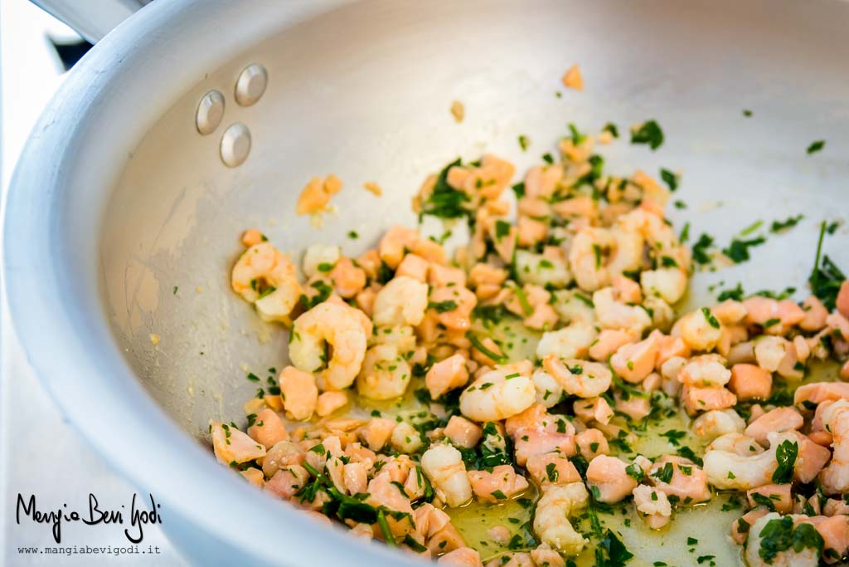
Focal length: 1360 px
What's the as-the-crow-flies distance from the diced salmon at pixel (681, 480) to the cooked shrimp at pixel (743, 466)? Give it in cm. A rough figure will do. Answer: 2
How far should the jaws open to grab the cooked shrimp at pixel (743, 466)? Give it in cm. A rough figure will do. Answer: 2
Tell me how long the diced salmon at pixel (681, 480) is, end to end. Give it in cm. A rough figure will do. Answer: 2
